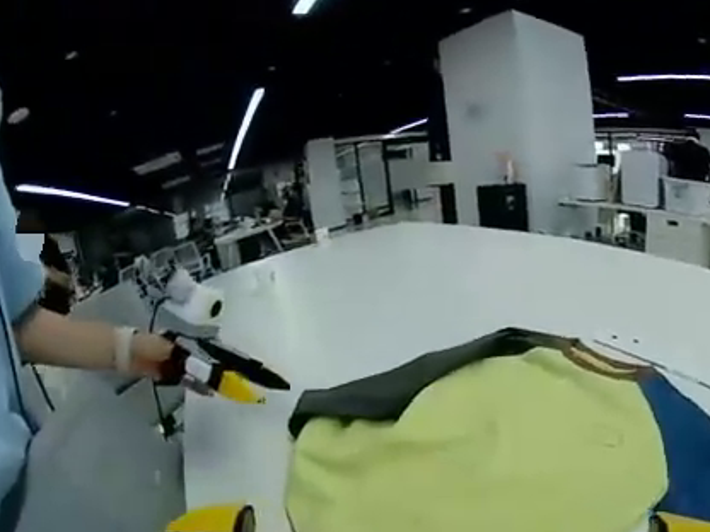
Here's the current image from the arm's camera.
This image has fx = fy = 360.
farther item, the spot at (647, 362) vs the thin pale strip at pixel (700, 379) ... spot at (647, 362)
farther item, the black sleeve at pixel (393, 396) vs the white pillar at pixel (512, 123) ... white pillar
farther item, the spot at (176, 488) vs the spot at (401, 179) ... spot at (401, 179)
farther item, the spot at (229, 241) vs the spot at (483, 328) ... spot at (229, 241)
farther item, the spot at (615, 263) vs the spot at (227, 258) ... spot at (227, 258)
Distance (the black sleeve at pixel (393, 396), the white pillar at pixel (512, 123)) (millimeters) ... 2972
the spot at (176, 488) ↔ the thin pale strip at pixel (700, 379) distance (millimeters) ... 657
